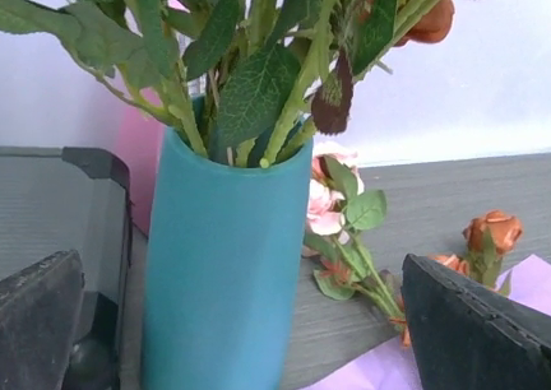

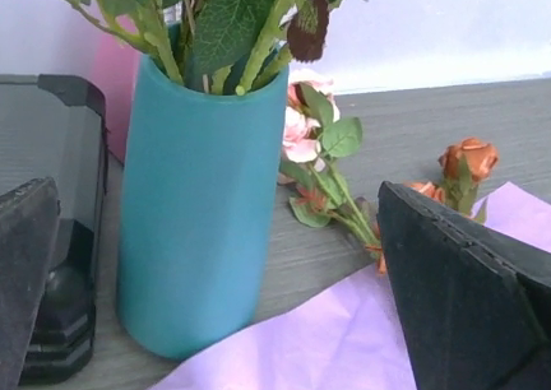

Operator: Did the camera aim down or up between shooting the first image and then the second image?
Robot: Down.
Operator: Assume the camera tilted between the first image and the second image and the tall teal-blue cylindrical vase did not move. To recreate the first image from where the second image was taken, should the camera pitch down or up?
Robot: Up.
